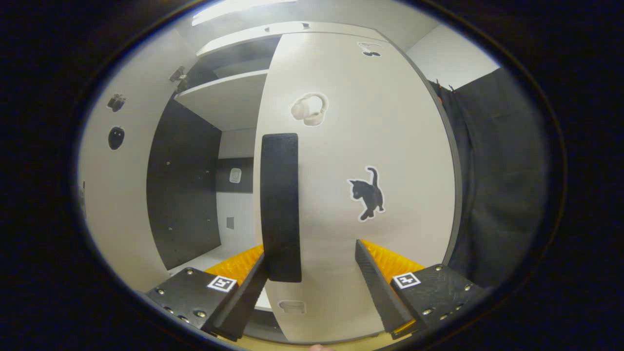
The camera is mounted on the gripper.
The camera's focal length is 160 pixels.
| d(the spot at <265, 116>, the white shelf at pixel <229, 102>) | 9.2 in |
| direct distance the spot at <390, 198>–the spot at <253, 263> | 5.6 in |
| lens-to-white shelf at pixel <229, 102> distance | 11.3 in |
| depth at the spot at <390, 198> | 5.7 in |
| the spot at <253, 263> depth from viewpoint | 3.9 in |
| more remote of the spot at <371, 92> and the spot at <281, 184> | the spot at <371, 92> |
